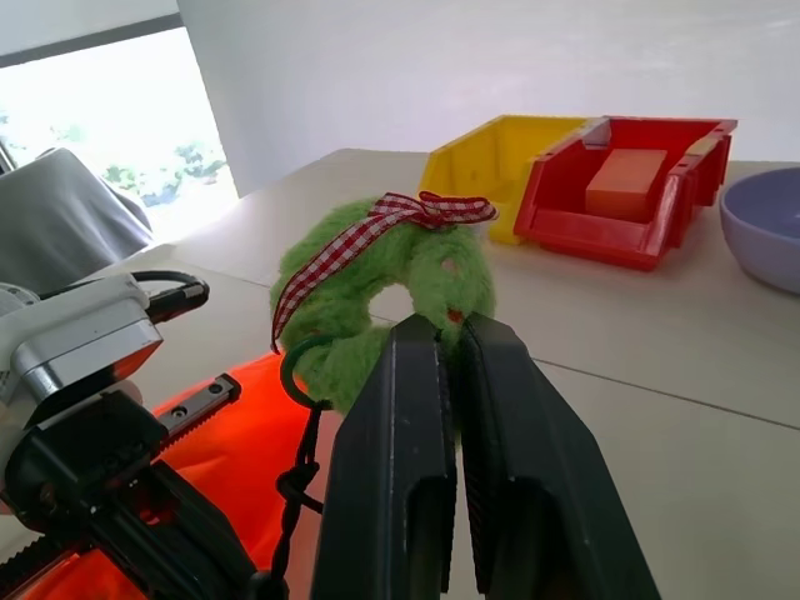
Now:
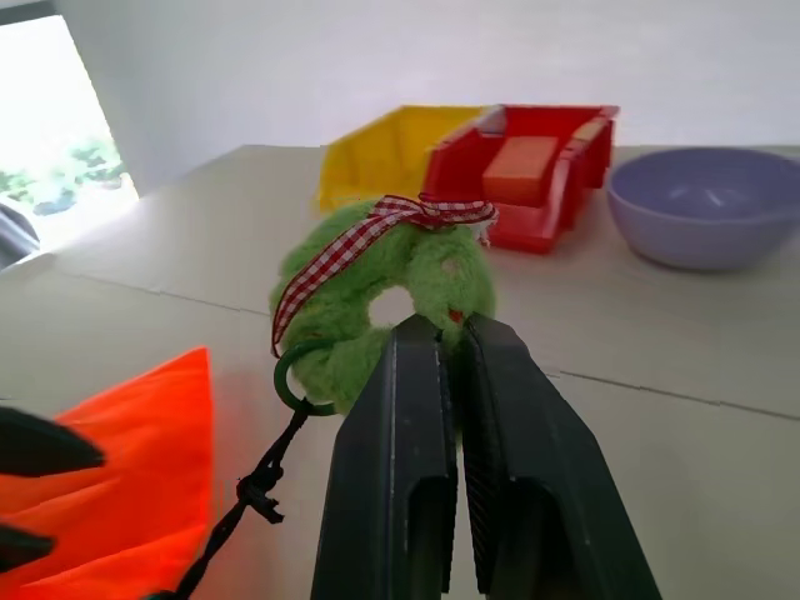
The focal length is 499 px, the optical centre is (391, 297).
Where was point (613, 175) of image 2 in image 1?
[726, 193]
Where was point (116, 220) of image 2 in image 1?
[225, 216]
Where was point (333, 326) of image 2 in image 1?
moved
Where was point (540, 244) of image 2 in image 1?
[644, 261]
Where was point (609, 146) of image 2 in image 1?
[724, 163]
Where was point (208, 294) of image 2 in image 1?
hidden
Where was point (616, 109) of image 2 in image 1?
[735, 123]
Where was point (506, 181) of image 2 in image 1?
[610, 195]
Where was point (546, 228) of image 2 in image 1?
[652, 244]
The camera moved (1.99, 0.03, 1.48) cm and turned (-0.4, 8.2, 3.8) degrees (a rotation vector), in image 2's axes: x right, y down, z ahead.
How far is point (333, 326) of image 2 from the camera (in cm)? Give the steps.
Match in image 1: it moved, so can't triangulate
Estimated depth ≈ 11.5 cm
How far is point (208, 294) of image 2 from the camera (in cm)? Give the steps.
Match in image 1: hidden, so can't triangulate
Estimated depth ≈ 47.0 cm
